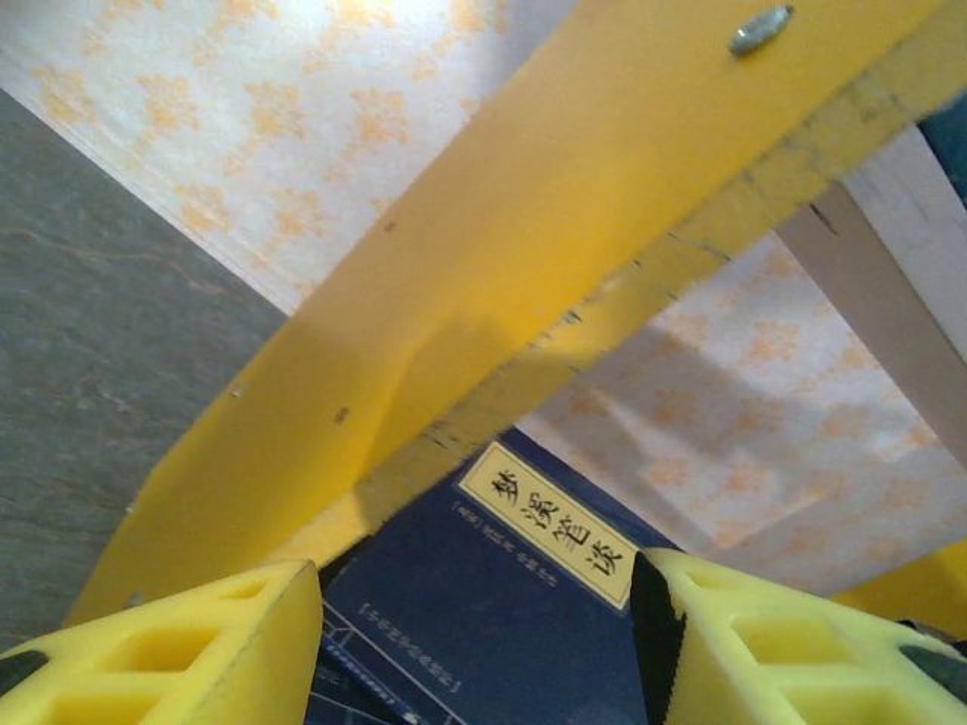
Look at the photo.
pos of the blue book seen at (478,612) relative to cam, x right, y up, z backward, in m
[0.001, -0.104, -0.247]
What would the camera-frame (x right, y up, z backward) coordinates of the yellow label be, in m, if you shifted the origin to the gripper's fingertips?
[0.011, -0.021, -0.187]
